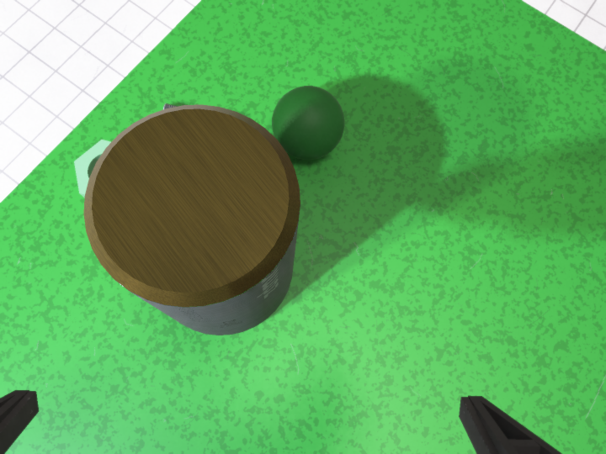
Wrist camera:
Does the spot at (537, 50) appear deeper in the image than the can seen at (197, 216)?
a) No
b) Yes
b

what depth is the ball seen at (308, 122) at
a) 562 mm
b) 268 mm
b

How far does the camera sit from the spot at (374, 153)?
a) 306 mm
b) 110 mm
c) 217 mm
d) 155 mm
a

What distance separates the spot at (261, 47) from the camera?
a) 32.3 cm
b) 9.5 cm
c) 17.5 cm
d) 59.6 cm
a

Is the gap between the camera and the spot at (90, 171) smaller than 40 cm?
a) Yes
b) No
a

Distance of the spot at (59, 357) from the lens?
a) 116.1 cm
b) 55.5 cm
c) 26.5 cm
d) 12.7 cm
c

